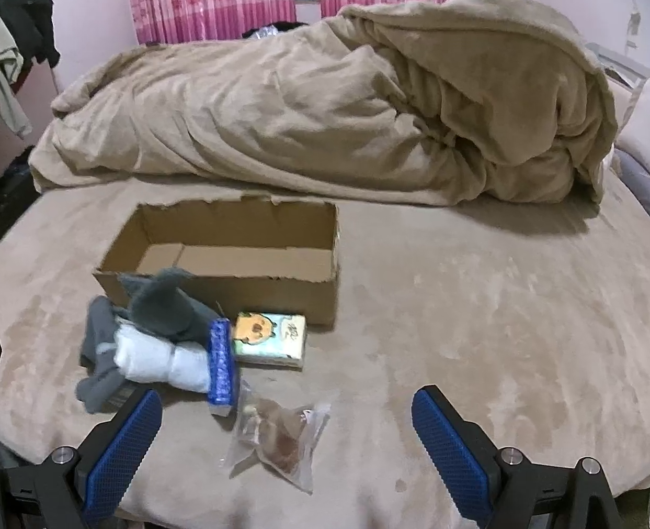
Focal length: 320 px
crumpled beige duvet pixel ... [344, 110]
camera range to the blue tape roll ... can't see any blue tape roll
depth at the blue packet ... 228 millimeters
